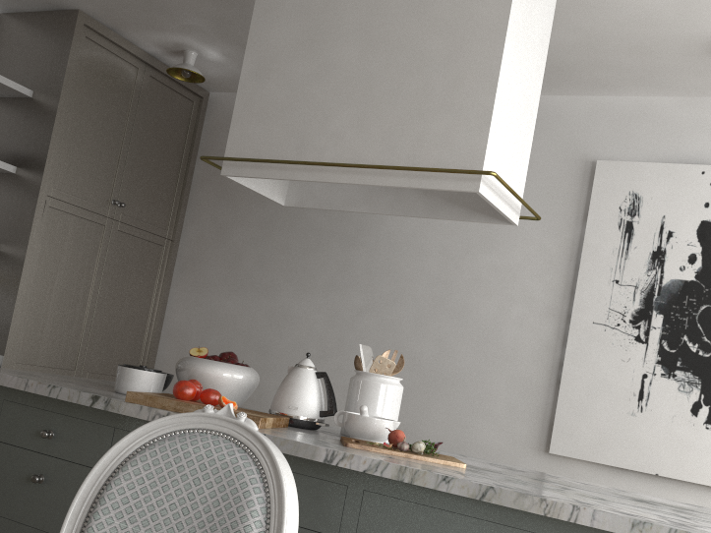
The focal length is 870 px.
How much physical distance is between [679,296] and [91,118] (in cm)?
285

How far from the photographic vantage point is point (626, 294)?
148 inches

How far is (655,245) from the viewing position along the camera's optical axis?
12.3 ft

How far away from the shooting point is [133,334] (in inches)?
185

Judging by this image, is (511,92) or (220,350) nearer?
(511,92)

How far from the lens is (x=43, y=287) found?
13.5ft

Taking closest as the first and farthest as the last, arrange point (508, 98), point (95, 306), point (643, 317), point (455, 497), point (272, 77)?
1. point (455, 497)
2. point (508, 98)
3. point (272, 77)
4. point (643, 317)
5. point (95, 306)

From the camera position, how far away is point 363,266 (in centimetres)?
439

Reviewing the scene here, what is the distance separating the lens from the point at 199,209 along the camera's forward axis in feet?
16.1

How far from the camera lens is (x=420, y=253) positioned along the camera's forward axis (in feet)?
14.0

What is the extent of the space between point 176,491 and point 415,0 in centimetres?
194

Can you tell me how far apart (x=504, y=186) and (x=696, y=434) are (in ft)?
5.46

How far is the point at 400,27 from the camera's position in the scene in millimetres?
2697

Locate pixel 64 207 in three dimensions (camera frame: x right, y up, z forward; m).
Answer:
(-1.40, 0.28, 4.18)

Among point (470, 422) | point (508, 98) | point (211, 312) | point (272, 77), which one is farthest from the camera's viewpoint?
point (211, 312)

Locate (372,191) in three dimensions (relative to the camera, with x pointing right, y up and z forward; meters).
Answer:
(0.06, 0.26, 3.08)

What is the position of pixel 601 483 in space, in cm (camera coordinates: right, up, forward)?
(104, -92, 368)

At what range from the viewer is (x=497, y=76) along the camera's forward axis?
2522 mm

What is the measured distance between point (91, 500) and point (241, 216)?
3640 millimetres

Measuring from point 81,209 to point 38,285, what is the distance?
17.2 inches

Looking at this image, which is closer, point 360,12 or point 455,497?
point 455,497

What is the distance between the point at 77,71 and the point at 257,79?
165 cm

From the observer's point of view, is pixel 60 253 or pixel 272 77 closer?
pixel 272 77
